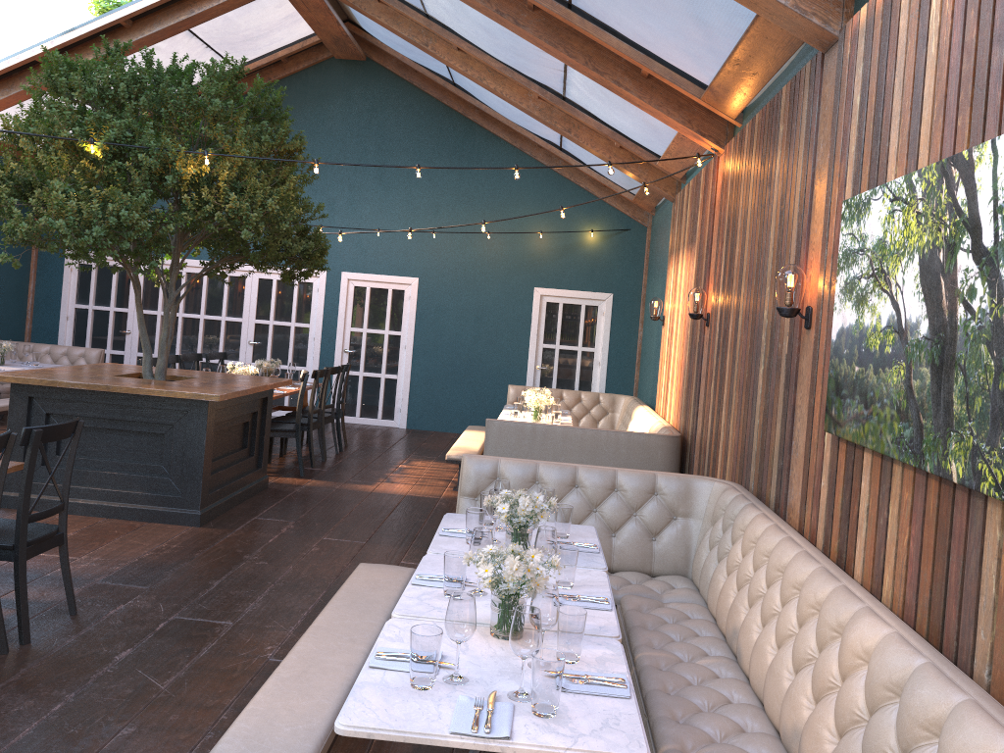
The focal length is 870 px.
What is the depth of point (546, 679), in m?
2.274
